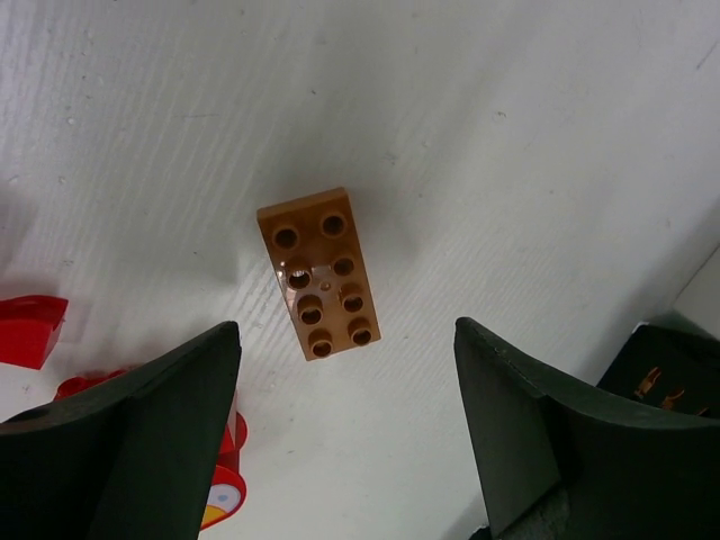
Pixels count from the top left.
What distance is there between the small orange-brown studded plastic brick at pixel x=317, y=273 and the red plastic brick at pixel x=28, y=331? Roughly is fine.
95 millimeters
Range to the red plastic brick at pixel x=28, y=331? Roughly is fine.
141 millimeters
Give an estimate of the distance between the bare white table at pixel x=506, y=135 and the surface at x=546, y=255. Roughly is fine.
58 millimeters
